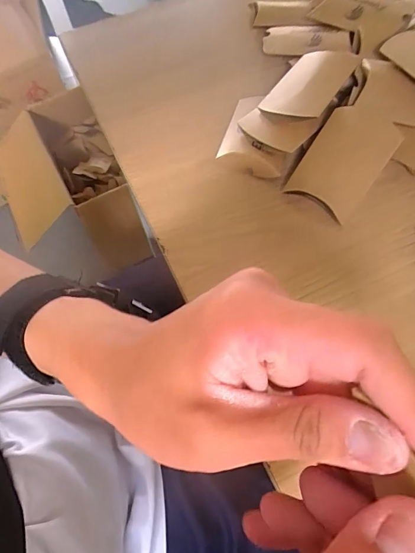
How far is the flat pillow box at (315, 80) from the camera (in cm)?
31.7
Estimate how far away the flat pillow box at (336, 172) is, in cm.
29.3
